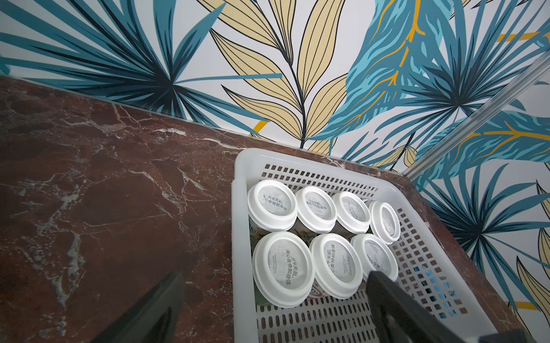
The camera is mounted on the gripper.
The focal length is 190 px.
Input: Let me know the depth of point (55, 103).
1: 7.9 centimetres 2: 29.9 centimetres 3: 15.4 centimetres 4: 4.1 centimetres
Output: 2
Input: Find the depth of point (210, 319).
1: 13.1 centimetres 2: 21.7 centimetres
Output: 2
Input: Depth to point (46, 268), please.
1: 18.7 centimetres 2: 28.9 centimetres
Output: 1
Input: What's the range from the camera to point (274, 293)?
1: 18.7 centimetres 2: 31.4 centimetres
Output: 1
